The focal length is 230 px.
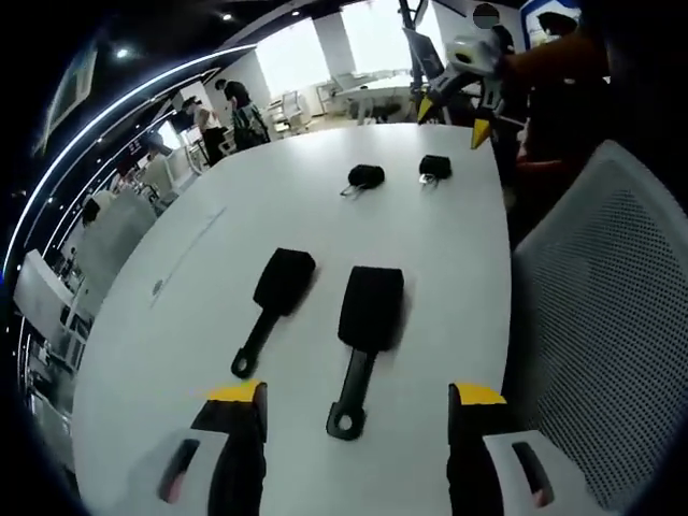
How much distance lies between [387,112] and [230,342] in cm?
263.9

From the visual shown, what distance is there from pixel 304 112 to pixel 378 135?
4.153 m

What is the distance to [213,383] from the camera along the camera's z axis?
0.205 meters

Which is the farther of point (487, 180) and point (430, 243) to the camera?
point (487, 180)

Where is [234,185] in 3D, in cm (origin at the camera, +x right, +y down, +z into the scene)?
(-32.8, -24.4, 53.3)

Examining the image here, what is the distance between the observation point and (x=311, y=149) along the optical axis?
54.3 cm

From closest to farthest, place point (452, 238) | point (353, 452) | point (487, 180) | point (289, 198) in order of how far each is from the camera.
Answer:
point (353, 452)
point (452, 238)
point (487, 180)
point (289, 198)

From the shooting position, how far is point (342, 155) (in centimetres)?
46.8

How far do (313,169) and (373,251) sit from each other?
0.292 m

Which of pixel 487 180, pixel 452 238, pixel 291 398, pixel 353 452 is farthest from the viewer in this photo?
pixel 487 180

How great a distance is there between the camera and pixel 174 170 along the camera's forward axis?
151.4 cm

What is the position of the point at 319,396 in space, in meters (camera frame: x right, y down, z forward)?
(-0.030, 0.108, 0.181)

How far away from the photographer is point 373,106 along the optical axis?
1949 mm

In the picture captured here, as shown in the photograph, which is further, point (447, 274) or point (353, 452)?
point (447, 274)

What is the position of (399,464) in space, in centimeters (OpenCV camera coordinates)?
(3.5, 15.0, 13.0)

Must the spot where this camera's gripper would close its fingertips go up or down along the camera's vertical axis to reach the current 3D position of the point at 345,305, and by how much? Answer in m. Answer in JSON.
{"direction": "up", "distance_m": 0.030}

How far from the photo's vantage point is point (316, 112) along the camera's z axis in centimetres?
368.2

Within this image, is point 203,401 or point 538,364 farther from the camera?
point 203,401

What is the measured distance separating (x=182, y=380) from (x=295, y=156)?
22.27 inches

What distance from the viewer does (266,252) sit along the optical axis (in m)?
0.315

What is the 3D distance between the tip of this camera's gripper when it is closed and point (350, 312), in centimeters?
8.5

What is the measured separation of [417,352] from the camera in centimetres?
18.6

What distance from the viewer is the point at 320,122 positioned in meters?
3.418

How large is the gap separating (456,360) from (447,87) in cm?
36.7

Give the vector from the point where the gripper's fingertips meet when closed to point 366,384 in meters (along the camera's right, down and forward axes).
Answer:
(0.007, 0.035, 0.063)

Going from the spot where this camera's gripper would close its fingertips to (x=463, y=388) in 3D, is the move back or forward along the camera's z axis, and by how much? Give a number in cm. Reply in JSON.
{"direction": "back", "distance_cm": 2.7}

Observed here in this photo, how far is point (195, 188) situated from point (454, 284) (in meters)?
0.925
